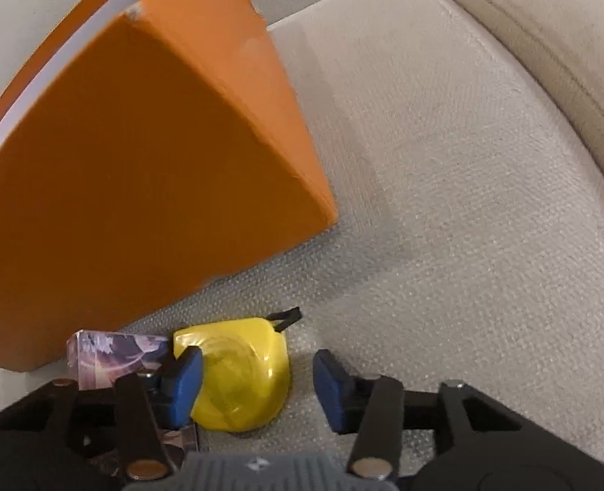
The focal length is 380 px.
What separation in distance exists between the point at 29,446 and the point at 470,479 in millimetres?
77

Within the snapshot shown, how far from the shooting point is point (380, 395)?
0.085 meters

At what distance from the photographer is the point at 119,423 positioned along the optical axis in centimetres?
6.6

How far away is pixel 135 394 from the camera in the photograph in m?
0.079

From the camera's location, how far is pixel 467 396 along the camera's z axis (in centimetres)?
8.1

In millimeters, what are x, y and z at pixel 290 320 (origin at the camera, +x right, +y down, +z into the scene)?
(-5, 33, 166)

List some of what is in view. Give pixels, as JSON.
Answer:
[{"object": "yellow tape measure", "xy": [240, 371]}]

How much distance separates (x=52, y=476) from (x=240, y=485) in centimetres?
3.1

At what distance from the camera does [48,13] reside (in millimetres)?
268

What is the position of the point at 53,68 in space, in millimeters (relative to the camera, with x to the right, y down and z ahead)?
(-200, -154, 243)

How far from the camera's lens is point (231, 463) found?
56 millimetres

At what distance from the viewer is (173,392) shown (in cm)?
9.0

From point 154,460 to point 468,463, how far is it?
55 mm

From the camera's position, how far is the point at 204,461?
0.057 metres
